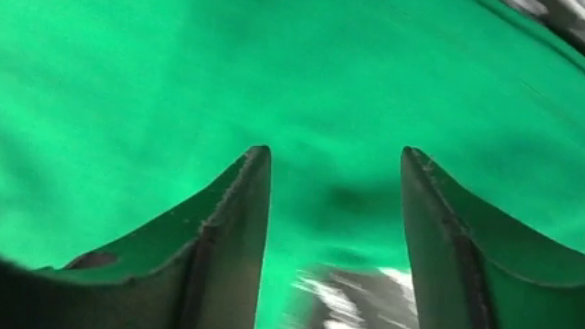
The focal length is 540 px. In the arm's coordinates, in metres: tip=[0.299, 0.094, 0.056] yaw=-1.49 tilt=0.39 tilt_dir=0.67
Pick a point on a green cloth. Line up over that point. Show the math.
Green cloth: at (131, 19)
Spot straight below the gripper: (364, 80)
Gap right in the picture: about -0.086 m
Gap up in the picture: about 0.015 m
Picture right, in the arm's axes = (cos(yaw), sin(yaw)) = (cos(-1.49), sin(-1.49)) = (0.081, -0.997)
Picture up, in the arm's axes = (-sin(yaw), cos(yaw)) = (0.997, 0.081)
Move = gap right * picture right + gap up * picture up = -0.086 * (0.081, -0.997) + 0.015 * (0.997, 0.081) = (0.008, 0.087) m
Target = tip + move = (0.299, 0.094) + (0.008, 0.087) = (0.307, 0.181) m
Length of the move = sqrt(0.008^2 + 0.087^2) = 0.087 m
Lined up before moving (within 0.02 m)? 0.087 >= 0.02, so no
